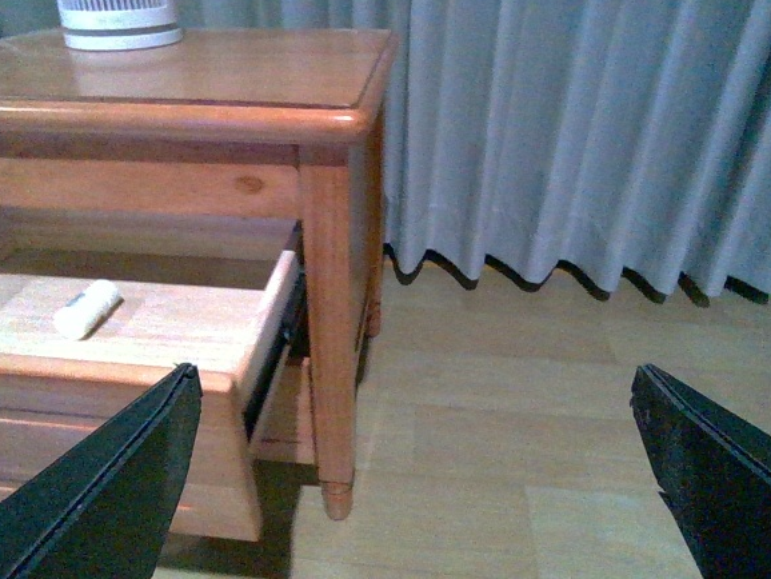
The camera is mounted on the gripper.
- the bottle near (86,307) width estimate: 3 centimetres.
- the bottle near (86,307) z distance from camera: 44 centimetres.
